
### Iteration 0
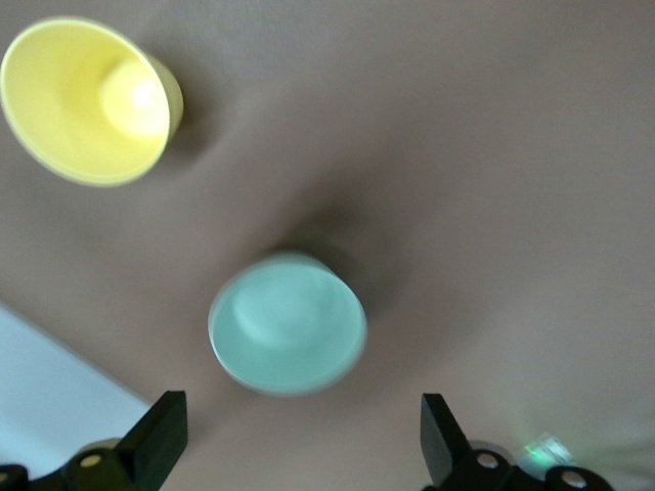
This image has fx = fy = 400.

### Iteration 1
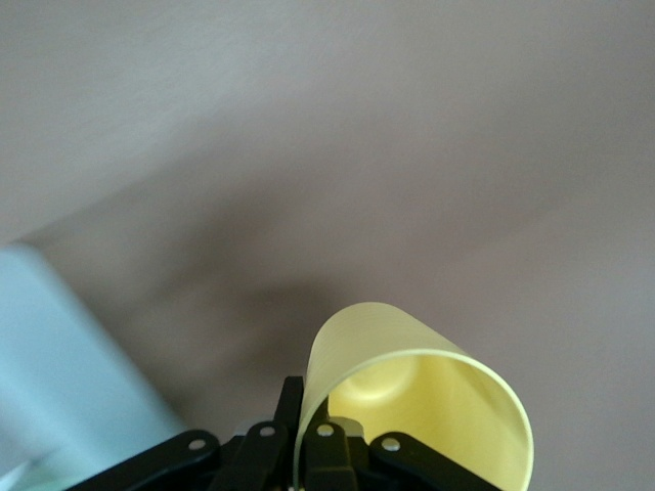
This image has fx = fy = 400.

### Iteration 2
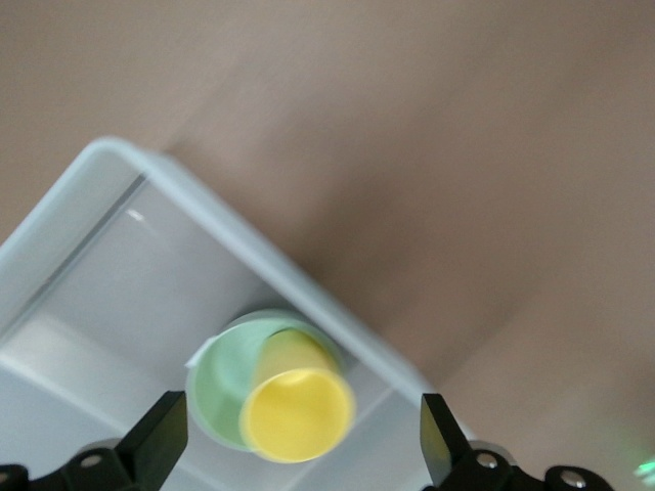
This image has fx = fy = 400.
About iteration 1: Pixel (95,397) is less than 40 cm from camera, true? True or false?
True.
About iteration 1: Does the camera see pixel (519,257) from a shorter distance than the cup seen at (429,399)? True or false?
False.
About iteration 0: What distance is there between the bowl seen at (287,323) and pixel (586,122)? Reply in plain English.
I get 28.1 cm.
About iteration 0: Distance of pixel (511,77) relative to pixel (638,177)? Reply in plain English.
They're about 13.6 cm apart.
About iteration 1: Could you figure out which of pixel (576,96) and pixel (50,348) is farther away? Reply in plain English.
Pixel (576,96) lies farther out.
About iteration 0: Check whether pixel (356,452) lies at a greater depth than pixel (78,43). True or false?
True.
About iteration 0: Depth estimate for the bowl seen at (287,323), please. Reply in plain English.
The camera is 33.9 cm from the bowl seen at (287,323).
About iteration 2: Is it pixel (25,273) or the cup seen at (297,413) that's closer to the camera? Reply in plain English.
Going with pixel (25,273).
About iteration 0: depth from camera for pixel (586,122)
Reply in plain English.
Somewhere near 29.2 cm.
